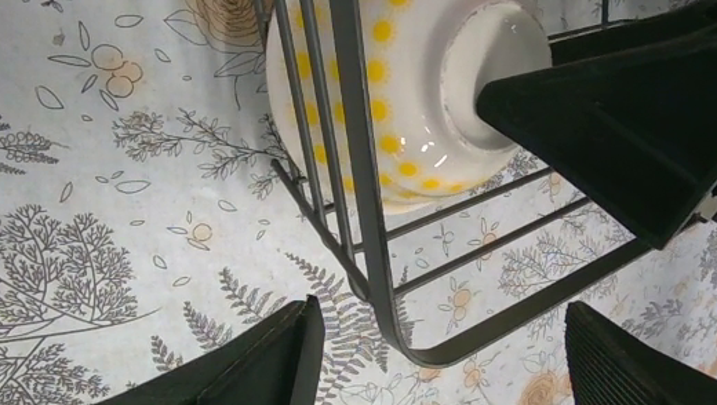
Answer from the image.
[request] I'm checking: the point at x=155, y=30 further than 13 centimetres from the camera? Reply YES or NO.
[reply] YES
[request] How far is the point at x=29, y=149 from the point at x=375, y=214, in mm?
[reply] approximately 132 millimetres
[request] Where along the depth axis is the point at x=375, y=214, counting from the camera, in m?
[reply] approximately 0.143 metres
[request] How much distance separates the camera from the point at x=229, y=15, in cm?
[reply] approximately 23.2 centimetres
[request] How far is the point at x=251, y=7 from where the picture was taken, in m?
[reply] approximately 0.235 metres
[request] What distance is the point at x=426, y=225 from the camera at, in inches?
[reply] approximately 12.0 inches
